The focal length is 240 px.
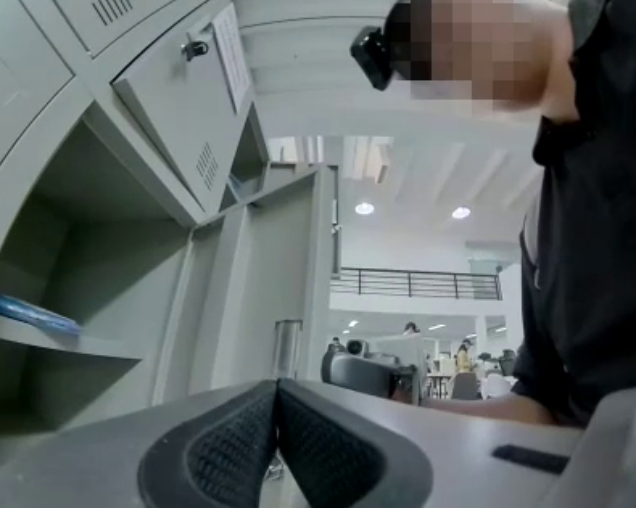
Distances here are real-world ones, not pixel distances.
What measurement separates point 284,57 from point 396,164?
12.544 ft

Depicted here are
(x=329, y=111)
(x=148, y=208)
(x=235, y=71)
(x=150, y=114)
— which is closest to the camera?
(x=150, y=114)

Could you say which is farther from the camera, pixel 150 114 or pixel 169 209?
pixel 169 209

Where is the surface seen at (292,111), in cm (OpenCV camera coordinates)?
(-15.0, -97.6, 153.4)

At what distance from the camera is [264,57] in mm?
1359

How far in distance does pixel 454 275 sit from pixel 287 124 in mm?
6194

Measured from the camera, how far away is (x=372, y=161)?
478.4 centimetres

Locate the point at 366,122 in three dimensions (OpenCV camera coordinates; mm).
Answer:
(346, -892, 1572)

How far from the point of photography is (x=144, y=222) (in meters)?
0.38

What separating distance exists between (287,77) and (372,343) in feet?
6.06

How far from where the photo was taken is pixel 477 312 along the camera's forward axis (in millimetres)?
5896

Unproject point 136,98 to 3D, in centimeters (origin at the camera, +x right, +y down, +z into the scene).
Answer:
(-18.6, -17.2, 19.1)

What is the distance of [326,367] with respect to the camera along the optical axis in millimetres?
171

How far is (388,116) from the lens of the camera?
1.52 m

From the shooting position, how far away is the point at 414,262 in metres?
6.37

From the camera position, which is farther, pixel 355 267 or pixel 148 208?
pixel 355 267

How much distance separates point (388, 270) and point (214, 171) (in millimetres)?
6281

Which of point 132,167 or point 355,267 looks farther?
point 355,267

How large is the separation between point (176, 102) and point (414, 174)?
5.32m

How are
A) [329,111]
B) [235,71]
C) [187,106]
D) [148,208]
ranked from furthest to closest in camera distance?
[329,111]
[235,71]
[148,208]
[187,106]

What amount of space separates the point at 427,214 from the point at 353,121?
194.19 inches

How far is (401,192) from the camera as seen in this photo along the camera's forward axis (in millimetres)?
5403

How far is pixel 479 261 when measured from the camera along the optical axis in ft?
20.54
